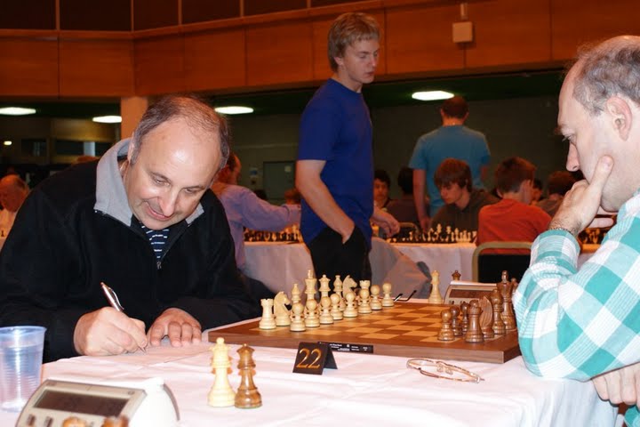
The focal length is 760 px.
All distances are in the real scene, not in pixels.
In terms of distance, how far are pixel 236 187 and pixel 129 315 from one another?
3.24 m

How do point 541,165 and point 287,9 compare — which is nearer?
point 287,9

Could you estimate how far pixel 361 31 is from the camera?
3312 millimetres

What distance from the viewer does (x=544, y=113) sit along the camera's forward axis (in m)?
12.6

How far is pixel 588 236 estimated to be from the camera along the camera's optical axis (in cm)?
538

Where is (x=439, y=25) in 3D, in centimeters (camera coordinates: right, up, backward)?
(137, 216, -867)

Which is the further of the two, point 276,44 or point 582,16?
point 276,44

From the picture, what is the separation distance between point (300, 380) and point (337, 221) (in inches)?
69.3

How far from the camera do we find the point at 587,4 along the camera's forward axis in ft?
26.3

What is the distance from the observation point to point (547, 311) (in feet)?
4.52

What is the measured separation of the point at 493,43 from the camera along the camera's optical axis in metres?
8.44

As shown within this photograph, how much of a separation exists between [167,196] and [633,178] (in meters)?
1.13

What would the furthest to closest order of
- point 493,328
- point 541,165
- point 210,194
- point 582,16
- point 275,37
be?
point 541,165, point 275,37, point 582,16, point 210,194, point 493,328

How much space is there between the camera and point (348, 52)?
10.9ft

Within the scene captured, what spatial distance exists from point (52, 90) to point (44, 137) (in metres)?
4.45

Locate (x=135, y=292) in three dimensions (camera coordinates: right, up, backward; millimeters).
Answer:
(-537, -229, -2201)

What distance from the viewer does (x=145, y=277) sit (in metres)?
2.21

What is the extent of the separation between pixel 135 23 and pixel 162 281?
8.91 metres

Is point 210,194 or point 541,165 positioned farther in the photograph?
point 541,165

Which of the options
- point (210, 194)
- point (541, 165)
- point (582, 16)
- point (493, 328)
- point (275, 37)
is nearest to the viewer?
point (493, 328)

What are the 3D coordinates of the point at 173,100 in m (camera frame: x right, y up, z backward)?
(-0.40, 0.31, -2.04)

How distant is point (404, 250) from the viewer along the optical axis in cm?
541

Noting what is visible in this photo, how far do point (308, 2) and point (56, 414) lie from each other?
8.71 metres
